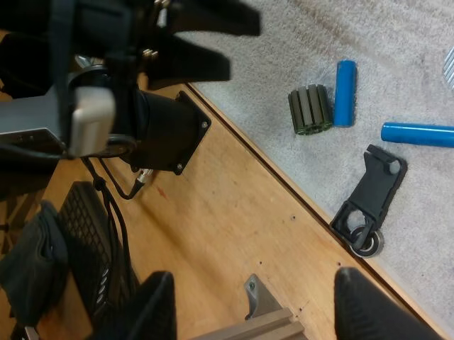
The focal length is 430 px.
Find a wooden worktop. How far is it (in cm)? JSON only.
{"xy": [234, 213], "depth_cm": 52.6}
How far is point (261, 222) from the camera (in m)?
0.499
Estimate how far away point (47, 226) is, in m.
0.772
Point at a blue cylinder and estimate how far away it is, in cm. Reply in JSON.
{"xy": [344, 93], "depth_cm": 42.8}
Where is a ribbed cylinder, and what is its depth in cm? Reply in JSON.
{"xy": [311, 108], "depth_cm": 43.0}
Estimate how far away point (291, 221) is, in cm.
47.3
